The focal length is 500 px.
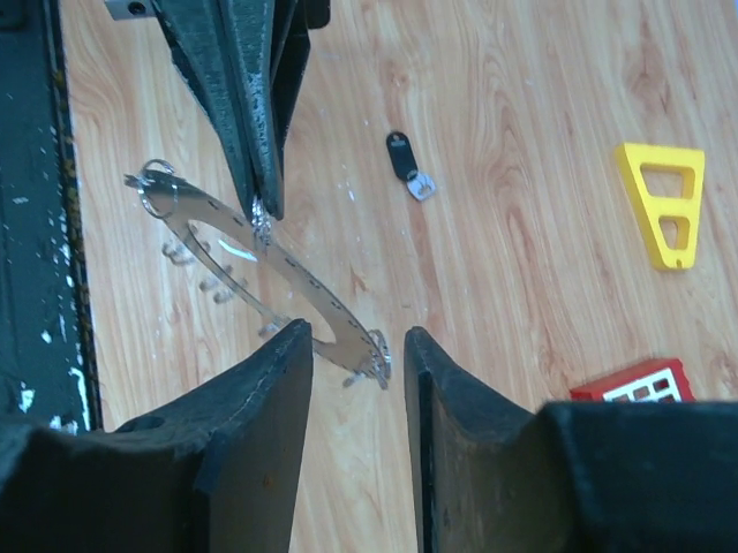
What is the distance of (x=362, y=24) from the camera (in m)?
0.455

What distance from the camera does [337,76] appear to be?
0.441 metres

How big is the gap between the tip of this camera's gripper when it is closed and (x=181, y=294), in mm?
273

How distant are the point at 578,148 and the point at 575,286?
0.139 metres

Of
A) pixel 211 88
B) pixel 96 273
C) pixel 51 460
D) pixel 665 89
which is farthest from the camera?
pixel 665 89

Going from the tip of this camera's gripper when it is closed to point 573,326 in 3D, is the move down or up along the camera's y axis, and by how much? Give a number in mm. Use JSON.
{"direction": "down", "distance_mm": 29}

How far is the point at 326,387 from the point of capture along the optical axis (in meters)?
0.394

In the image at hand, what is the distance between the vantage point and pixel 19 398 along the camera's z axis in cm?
34.9

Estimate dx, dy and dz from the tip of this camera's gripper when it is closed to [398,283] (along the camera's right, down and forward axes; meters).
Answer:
(0.029, -0.011, 0.272)

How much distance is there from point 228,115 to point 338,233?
279 millimetres

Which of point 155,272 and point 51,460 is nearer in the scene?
point 51,460

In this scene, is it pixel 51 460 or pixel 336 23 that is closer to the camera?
pixel 51 460

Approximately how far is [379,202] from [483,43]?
201mm

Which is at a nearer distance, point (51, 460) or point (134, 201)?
point (51, 460)

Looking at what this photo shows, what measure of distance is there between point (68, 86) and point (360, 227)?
0.257 metres

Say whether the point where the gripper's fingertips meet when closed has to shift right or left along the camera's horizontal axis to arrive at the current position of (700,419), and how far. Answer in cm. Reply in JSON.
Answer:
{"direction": "right", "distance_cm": 2.6}

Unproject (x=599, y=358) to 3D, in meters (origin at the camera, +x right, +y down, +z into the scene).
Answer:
(0.212, 0.076, 0.449)

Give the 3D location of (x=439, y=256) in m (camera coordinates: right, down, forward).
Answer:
(0.063, -0.018, 0.433)

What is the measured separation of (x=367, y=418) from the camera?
397 millimetres

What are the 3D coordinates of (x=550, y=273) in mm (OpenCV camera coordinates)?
(168, -3, 453)

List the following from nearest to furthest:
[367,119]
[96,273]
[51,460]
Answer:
[51,460] < [96,273] < [367,119]

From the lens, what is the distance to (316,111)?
43.2 centimetres

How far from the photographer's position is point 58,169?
1.246ft

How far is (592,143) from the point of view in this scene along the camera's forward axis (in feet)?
1.599

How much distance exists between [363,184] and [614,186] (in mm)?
254

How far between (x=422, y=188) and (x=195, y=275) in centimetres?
20.5

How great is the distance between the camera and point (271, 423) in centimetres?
9.2
